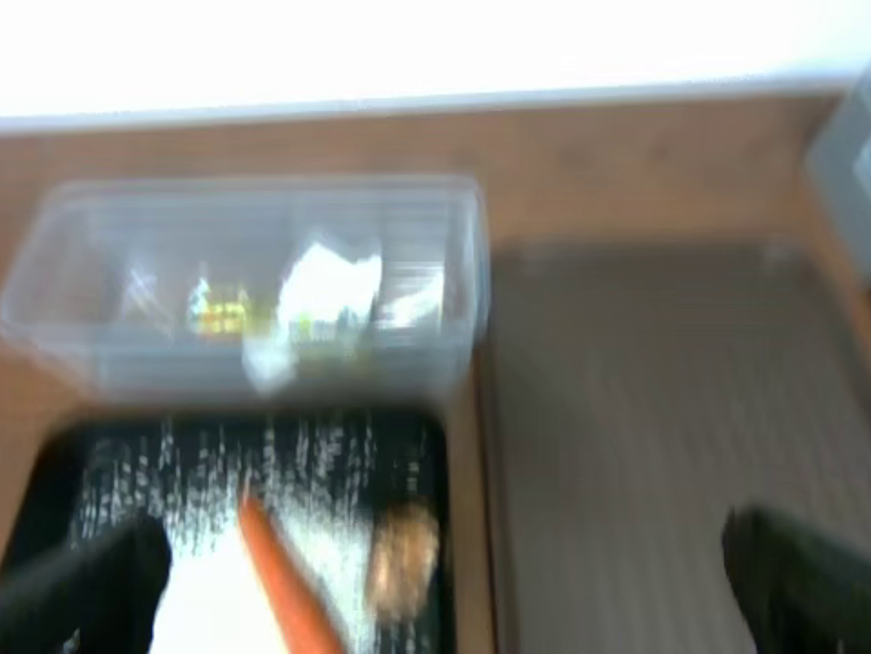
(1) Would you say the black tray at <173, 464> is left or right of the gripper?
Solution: left
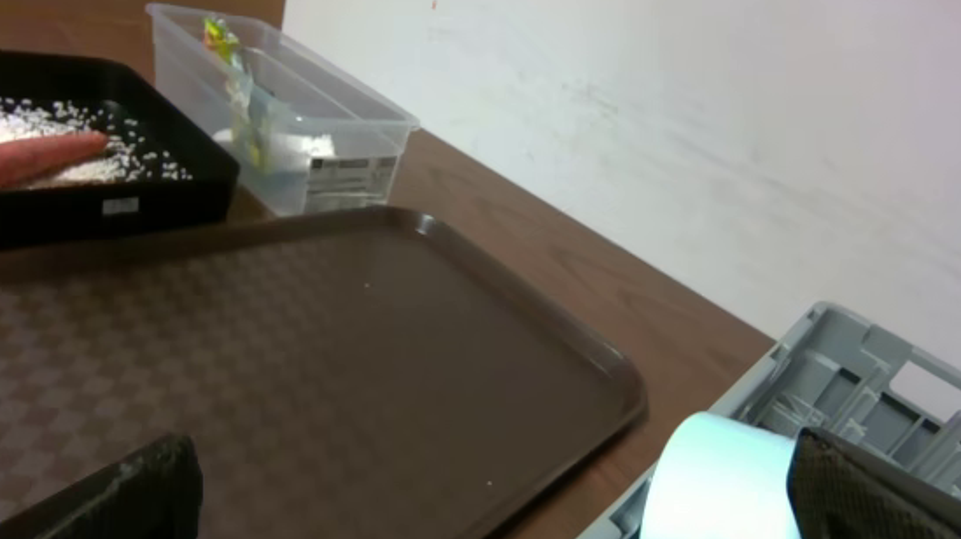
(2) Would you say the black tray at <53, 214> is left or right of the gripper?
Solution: left
